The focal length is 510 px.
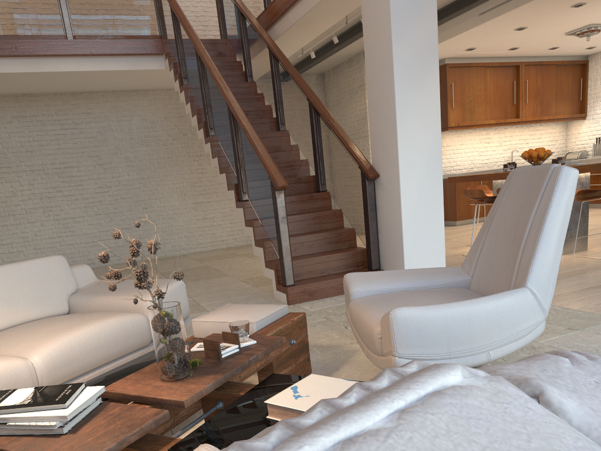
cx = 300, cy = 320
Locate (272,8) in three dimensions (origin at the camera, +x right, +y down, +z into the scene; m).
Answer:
(-0.36, -3.93, 6.43)

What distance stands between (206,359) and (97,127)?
312 inches

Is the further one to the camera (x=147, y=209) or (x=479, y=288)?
(x=147, y=209)

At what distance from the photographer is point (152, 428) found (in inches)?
61.5

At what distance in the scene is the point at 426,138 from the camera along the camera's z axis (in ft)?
14.4

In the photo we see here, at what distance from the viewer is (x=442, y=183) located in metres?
4.53

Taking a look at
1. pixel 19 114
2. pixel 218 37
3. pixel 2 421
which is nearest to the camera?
pixel 2 421

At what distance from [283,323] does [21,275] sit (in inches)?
67.5

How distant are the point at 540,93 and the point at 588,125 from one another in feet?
4.42

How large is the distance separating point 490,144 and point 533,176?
8.40 metres

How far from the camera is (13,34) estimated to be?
6718 mm

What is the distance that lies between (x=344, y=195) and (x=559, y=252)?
127 inches

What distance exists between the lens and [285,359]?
102 inches

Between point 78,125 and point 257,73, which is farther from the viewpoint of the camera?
point 78,125

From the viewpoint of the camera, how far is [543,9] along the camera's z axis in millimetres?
6405

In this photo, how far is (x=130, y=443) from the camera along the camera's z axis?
1.49 m

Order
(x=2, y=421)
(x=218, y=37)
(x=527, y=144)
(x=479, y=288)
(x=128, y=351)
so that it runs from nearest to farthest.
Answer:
(x=2, y=421)
(x=479, y=288)
(x=128, y=351)
(x=218, y=37)
(x=527, y=144)

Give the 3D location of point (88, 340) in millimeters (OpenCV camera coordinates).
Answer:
(-1099, 104, 2657)

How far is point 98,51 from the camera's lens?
7059mm

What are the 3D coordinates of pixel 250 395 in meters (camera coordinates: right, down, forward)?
(-0.17, 0.26, 1.78)

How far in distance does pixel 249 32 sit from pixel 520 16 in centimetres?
353

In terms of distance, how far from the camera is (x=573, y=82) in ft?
32.3

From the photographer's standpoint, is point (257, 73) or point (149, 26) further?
point (149, 26)
